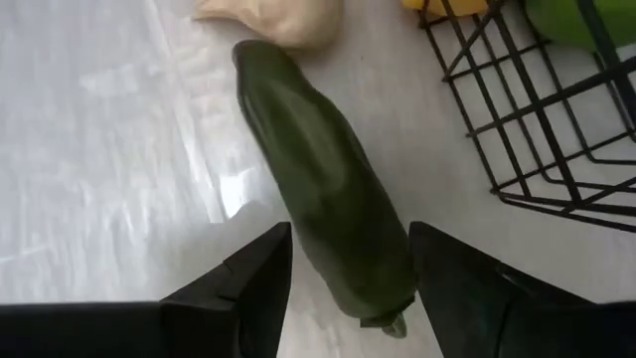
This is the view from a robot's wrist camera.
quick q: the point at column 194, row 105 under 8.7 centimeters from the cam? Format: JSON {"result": false}
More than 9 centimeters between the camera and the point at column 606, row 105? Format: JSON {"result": true}
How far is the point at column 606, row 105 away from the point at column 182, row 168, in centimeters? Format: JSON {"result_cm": 19.8}
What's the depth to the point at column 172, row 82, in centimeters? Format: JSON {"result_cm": 14.5}
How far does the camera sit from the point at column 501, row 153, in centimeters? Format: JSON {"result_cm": 14.7}
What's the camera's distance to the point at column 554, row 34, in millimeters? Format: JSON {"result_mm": 134}
